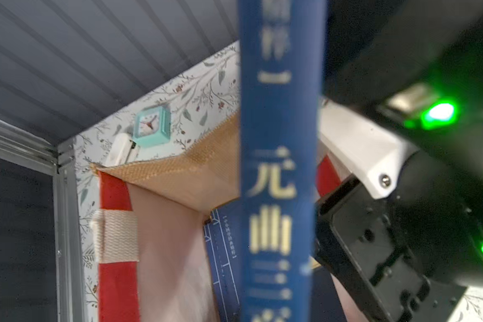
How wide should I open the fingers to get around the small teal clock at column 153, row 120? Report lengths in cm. about 7.2 cm
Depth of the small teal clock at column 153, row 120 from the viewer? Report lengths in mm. about 533 mm
